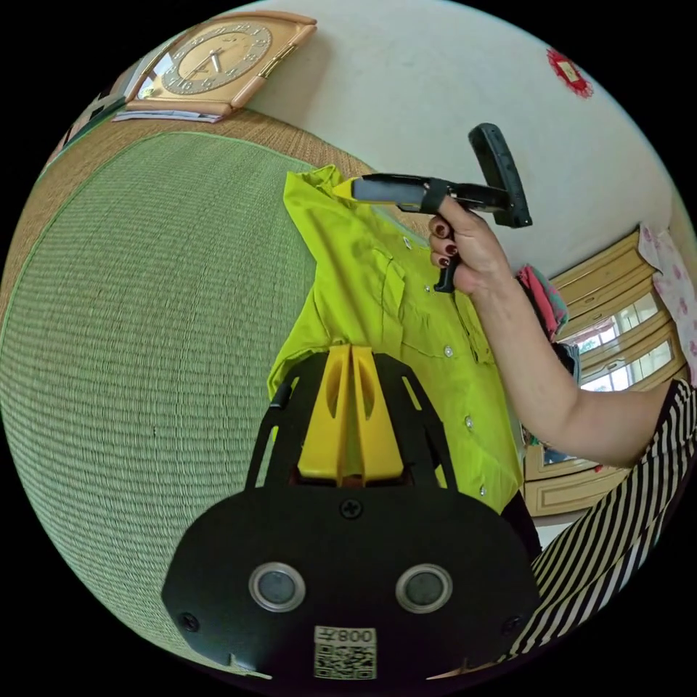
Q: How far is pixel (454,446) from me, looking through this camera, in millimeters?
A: 317 mm, roughly.
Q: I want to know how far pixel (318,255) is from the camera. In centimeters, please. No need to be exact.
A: About 23 cm from the camera.
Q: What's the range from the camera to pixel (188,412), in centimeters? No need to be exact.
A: Approximately 12 cm.
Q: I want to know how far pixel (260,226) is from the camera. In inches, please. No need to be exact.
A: 8 in.
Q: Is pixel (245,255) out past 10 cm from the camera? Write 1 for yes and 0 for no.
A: 1
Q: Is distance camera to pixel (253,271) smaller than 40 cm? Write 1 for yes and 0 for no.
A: 1
